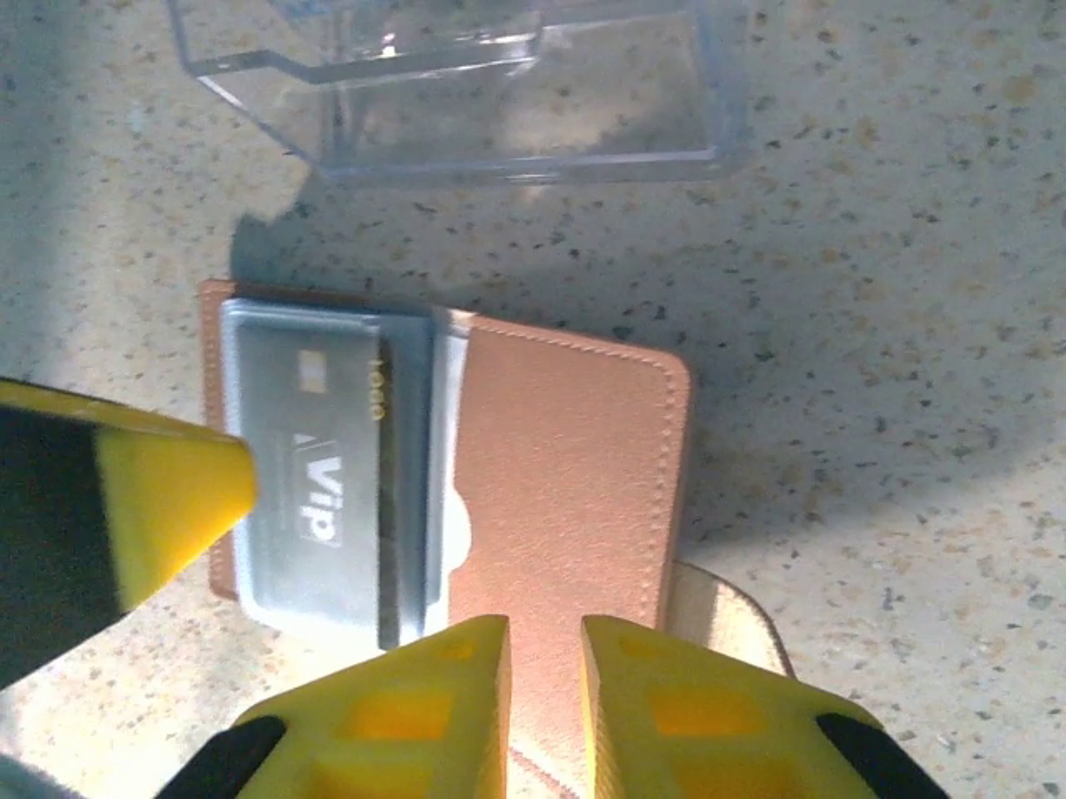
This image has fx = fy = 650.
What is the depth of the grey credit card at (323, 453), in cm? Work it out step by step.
Actual size ≈ 8.9 cm
Edges: (314, 308), (334, 624)
Size in pixels = √((334 - 314)² + (624 - 308)²) = 317 px
Distance = focal length × actual size / size in pixels = 650 × 8.9 / 317 = 18.2 cm
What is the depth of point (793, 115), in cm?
12.7
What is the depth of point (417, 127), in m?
0.16
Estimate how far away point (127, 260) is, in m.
0.21
